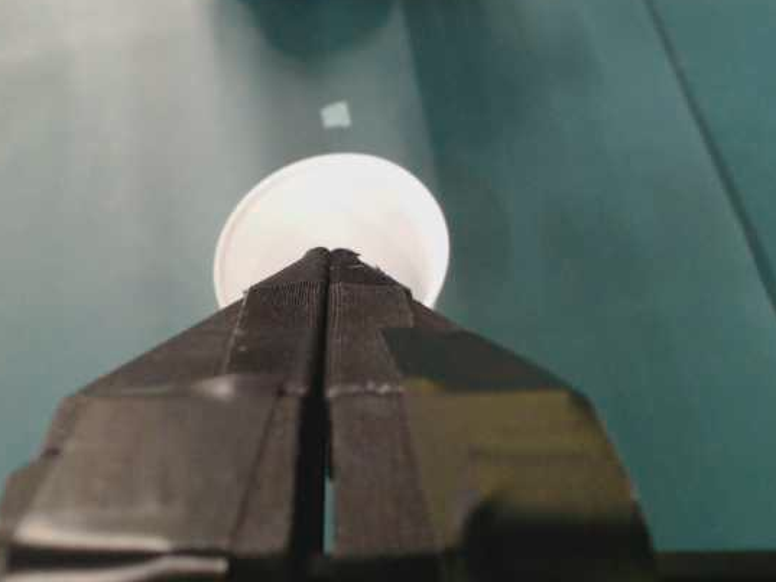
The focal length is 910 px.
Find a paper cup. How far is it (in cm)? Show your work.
Position in the image: (325, 198)
Edge pixels: (221, 230), (447, 230)
Size in pixels = 447 - 221 = 226 px
True size ≈ 8.0 cm
Depth = focal length × true size / size in pixels = 910 × 8.0 / 226 = 32.2 cm
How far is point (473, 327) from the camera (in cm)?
35.5
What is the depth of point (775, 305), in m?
0.342
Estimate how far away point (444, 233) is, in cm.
28.9
